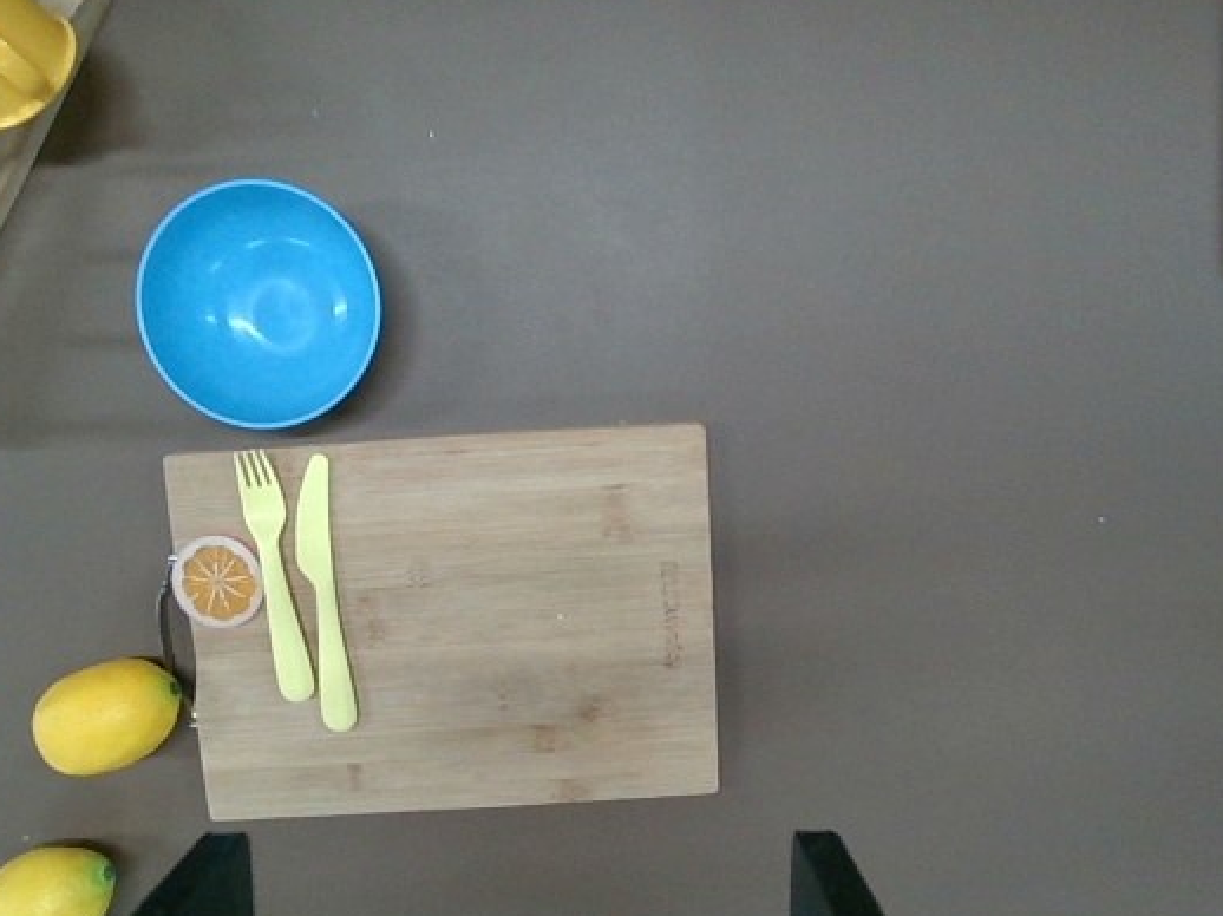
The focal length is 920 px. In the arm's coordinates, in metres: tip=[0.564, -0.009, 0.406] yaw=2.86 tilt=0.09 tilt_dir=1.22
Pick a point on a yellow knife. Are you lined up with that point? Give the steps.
Yellow knife: pixel (315, 513)
Spot straight below the gripper: (568, 492)
Offset right in the picture ~ -0.153 m
Offset up in the picture ~ -0.009 m
Picture right, in the arm's axes = (cos(yaw), sin(yaw)) = (cos(2.86), sin(2.86)) = (-0.961, 0.278)
Picture up, in the arm's axes = (-sin(yaw), cos(yaw)) = (-0.278, -0.961)
Move = offset right * picture right + offset up * picture up = -0.153 * (-0.961, 0.278) + (-0.009) * (-0.278, -0.961) = (0.150, -0.034) m
Target = tip + move = (0.564, -0.009) + (0.150, -0.034) = (0.714, -0.043) m
Length of the move = sqrt(0.150**2 + (-0.034)**2) = 0.154 m
Lined up (within 0.02 m)? 0.154 >= 0.02, so no
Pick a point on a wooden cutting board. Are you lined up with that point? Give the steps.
Wooden cutting board: pixel (522, 572)
Spot straight below the gripper: (568, 492)
Offset right in the picture ~ -0.029 m
Offset up in the picture ~ -0.049 m
Picture right, in the arm's axes = (cos(yaw), sin(yaw)) = (cos(2.86), sin(2.86)) = (-0.961, 0.278)
Picture up, in the arm's axes = (-sin(yaw), cos(yaw)) = (-0.278, -0.961)
Move = offset right * picture right + offset up * picture up = -0.029 * (-0.961, 0.278) + (-0.049) * (-0.278, -0.961) = (0.041, 0.039) m
Target = tip + move = (0.564, -0.009) + (0.041, 0.039) = (0.605, 0.030) m
Length of the move = sqrt(0.041**2 + 0.039**2) = 0.057 m
Lined up (within 0.02 m)? 0.057 >= 0.02, so no
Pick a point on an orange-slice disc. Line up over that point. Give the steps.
Orange-slice disc: pixel (213, 579)
Spot straight below the gripper: (568, 492)
Offset right in the picture ~ -0.217 m
Offset up in the picture ~ -0.047 m
Picture right, in the arm's axes = (cos(yaw), sin(yaw)) = (cos(2.86), sin(2.86)) = (-0.961, 0.278)
Picture up, in the arm's axes = (-sin(yaw), cos(yaw)) = (-0.278, -0.961)
Move = offset right * picture right + offset up * picture up = -0.217 * (-0.961, 0.278) + (-0.047) * (-0.278, -0.961) = (0.222, -0.015) m
Target = tip + move = (0.564, -0.009) + (0.222, -0.015) = (0.786, -0.024) m
Length of the move = sqrt(0.222**2 + (-0.015)**2) = 0.223 m
Lined up already (within 0.02 m)? 0.223 >= 0.02, so no
